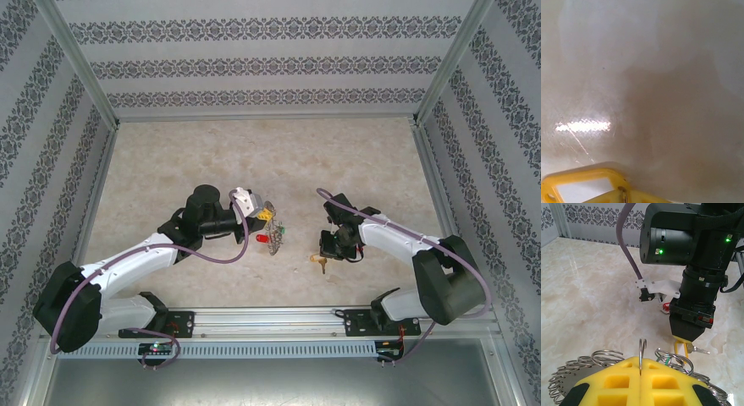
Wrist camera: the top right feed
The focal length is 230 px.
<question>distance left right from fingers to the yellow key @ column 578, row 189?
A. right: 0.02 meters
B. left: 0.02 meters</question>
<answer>B</answer>
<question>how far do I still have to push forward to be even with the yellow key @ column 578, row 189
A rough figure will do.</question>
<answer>0.01 meters</answer>
